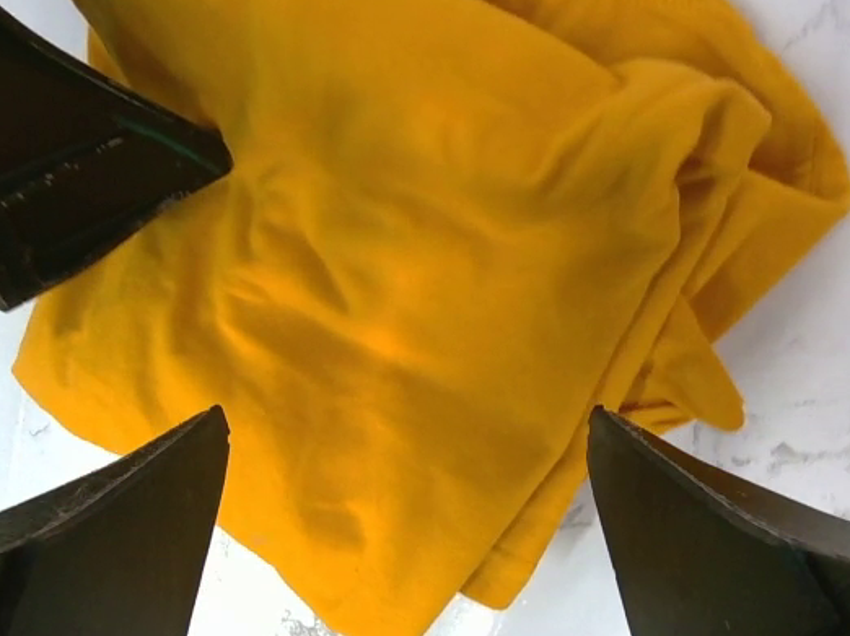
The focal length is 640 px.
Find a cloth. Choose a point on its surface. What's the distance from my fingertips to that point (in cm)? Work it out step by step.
Where the fingertips would meet: at (405, 427), depth ≈ 14.9 cm
Cloth: at (531, 166), depth ≈ 15.4 cm
Ahead = object depth - fingertip depth = 15.4 - 14.9 = 0.5 cm
Right of the fingertips ≈ 3.0 cm
Down from the fingertips ≈ -6.2 cm
Distance = sqrt(ahead^2 + right^2 + down^2) = sqrt(0.5^2 + 3.0^2 + (-6.2)^2) = 6.9 cm
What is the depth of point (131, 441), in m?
0.221
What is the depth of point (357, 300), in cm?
19.0
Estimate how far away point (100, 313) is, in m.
0.216
